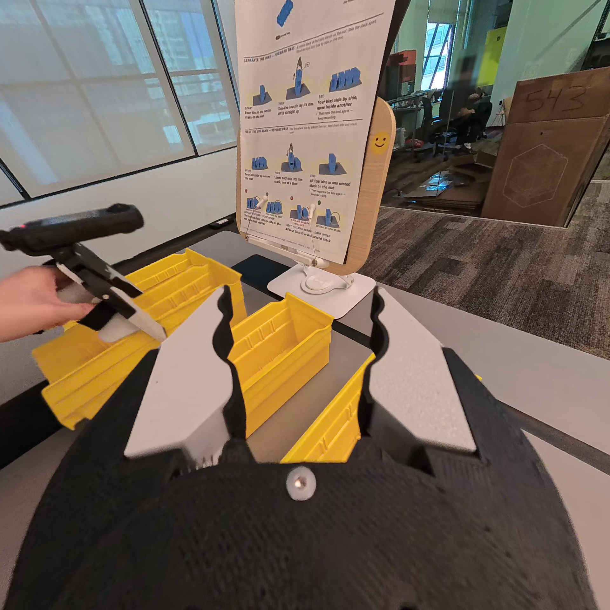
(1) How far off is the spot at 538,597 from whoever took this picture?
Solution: Approx. 3.8 centimetres
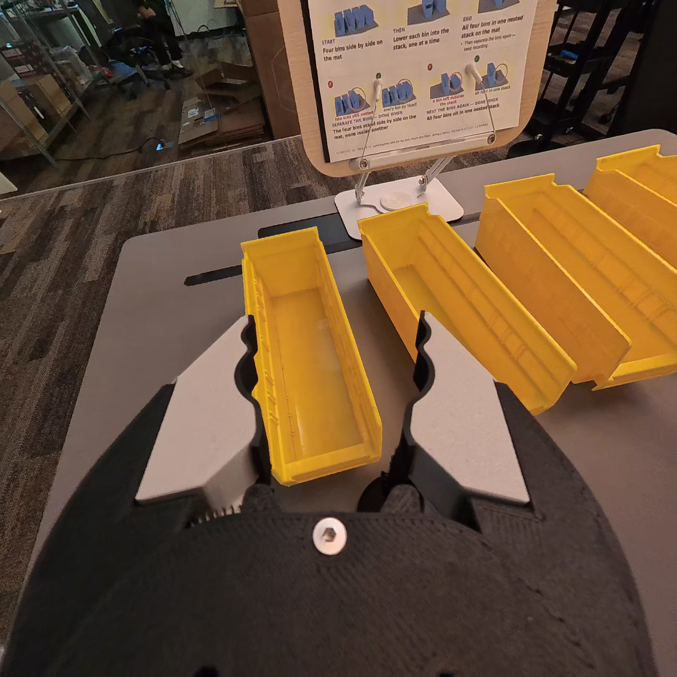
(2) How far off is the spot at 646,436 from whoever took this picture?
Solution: Approx. 30.5 centimetres
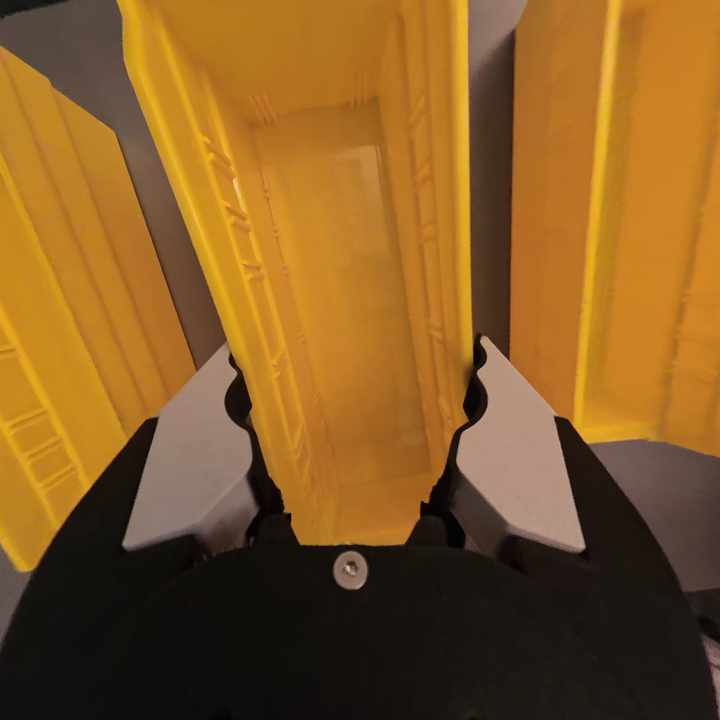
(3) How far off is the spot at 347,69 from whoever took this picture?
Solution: Approx. 15.0 centimetres
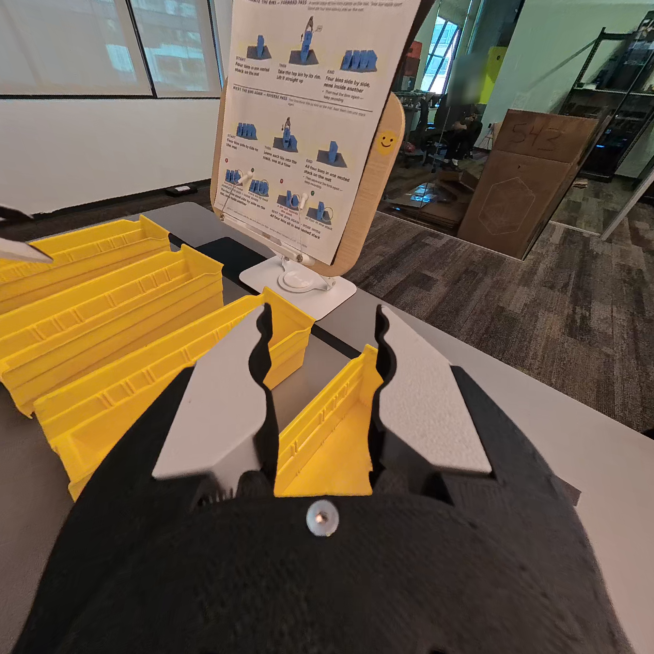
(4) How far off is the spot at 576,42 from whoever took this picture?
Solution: Approx. 420.3 centimetres
